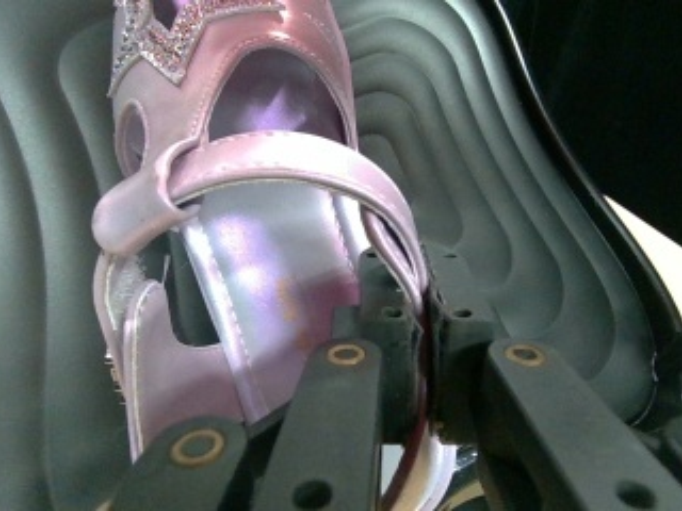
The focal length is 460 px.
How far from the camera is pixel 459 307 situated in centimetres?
8.4

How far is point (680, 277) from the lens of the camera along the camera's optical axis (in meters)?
0.417

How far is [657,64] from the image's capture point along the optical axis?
102.7cm

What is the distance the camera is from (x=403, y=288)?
0.303 feet

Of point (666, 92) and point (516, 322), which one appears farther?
point (666, 92)

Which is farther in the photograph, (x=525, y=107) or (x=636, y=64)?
(x=636, y=64)

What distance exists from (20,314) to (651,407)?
24.1 centimetres

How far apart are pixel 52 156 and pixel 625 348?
24.2cm

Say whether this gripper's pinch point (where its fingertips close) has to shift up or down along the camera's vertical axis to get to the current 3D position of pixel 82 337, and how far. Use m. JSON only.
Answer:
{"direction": "down", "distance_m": 0.019}

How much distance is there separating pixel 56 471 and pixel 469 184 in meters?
0.191

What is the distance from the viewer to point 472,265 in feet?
0.659

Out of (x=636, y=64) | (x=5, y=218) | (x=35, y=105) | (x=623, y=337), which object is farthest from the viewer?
(x=636, y=64)

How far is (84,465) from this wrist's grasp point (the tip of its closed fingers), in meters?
0.106

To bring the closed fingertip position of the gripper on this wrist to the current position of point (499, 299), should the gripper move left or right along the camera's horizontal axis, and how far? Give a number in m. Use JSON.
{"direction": "right", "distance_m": 0.054}

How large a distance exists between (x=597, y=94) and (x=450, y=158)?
1.184 m

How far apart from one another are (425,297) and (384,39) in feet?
0.614

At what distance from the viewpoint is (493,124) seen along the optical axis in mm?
235

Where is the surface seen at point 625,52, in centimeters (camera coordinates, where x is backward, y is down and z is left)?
(-108.3, -49.3, -69.0)

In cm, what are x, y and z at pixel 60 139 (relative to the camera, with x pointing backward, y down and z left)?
(-17.0, -4.2, 10.0)

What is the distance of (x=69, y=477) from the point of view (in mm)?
133

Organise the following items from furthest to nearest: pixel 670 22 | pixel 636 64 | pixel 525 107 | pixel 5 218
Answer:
pixel 636 64 → pixel 670 22 → pixel 525 107 → pixel 5 218

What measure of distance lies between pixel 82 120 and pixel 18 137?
2.1 centimetres

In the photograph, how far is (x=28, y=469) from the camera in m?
0.130

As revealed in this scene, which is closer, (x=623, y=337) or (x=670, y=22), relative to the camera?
(x=623, y=337)

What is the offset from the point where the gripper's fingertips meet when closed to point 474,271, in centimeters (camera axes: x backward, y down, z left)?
(-8.7, -0.1, -4.4)

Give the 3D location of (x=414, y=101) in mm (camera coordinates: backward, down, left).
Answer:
(-229, -77, -37)

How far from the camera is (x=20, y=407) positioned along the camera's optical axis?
135 mm
